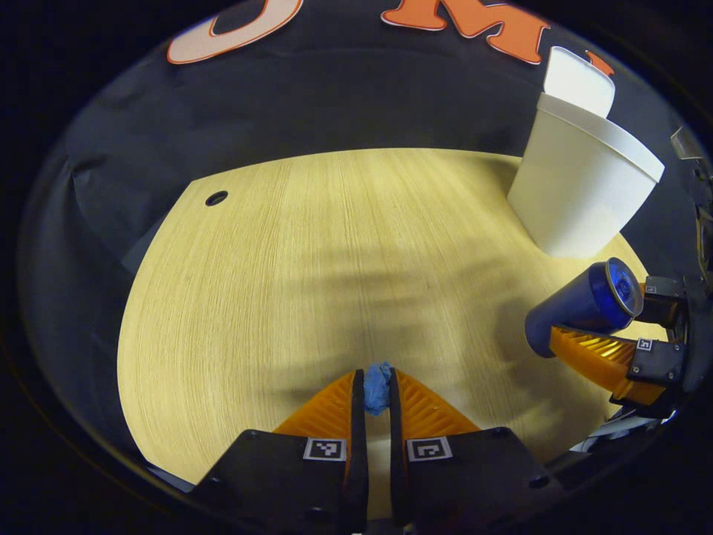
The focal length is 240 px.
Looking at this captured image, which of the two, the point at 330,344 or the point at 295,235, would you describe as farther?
the point at 295,235

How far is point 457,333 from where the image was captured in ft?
0.602

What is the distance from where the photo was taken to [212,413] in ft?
0.468

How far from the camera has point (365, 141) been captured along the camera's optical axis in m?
0.406

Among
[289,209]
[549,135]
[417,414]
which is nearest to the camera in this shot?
[417,414]

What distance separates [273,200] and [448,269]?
25.0 centimetres

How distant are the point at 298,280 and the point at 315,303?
1.29 inches

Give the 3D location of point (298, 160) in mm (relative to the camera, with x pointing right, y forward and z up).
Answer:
(-109, 386, 222)

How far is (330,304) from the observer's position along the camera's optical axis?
207 millimetres

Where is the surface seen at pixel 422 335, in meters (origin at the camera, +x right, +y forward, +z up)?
(0.055, 0.185, -0.064)

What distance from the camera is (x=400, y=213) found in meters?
0.281

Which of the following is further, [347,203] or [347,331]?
[347,203]

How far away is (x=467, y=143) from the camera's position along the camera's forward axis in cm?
39.6

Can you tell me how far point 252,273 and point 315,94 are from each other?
35.1 cm

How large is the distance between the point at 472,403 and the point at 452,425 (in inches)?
4.44

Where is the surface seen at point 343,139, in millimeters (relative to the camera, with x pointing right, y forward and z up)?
(-29, 394, 278)

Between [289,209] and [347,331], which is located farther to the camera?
[289,209]

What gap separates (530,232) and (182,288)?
44.2cm

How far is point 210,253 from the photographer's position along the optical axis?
0.253m

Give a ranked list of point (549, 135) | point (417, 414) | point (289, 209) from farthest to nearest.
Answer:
point (289, 209), point (549, 135), point (417, 414)

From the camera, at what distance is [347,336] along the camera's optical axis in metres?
0.188

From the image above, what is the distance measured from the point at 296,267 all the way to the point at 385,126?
0.359 metres

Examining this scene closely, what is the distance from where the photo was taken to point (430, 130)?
1.251ft
